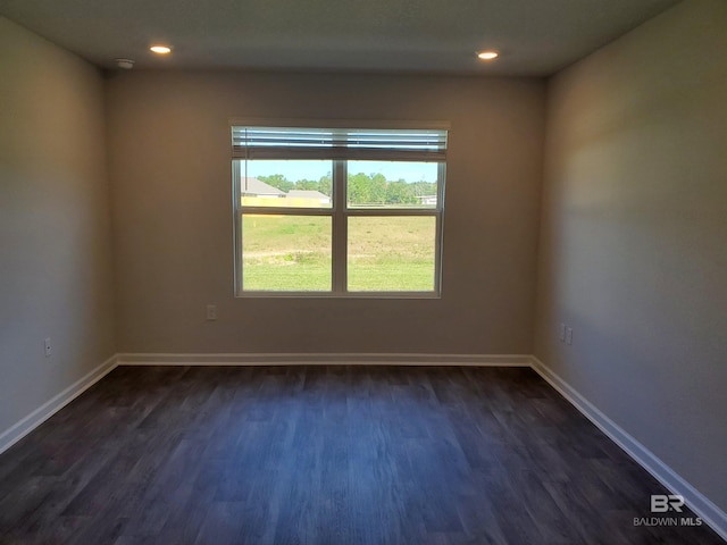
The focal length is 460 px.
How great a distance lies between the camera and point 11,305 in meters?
2.68

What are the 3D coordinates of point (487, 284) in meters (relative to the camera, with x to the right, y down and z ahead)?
(1.08, 0.10, 3.99)

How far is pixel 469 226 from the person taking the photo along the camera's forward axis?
3.92 metres

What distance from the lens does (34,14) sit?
252 centimetres

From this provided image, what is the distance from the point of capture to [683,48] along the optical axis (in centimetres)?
227

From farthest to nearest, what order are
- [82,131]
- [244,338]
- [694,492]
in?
[244,338] > [82,131] > [694,492]

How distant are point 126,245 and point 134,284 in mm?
328

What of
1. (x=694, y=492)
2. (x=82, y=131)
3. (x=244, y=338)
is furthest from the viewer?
(x=244, y=338)

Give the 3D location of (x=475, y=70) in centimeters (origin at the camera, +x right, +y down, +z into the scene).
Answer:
(87, -157, 359)

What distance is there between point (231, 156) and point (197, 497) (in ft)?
8.48

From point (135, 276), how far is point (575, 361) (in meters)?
3.53

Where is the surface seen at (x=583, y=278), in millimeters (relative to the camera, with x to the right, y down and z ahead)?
(1540, 44, 3234)

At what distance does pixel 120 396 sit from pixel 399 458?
6.84 ft

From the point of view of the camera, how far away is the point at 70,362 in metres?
3.28

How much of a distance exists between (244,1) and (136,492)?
98.1 inches

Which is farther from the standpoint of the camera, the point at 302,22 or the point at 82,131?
the point at 82,131

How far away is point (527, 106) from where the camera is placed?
3809 millimetres

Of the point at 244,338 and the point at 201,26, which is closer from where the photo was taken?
the point at 201,26

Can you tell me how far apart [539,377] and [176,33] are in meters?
3.61

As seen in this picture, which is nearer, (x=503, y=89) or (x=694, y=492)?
(x=694, y=492)

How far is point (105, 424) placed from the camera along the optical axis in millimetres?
2910

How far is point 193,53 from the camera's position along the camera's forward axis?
3223 mm

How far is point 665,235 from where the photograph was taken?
2.39m
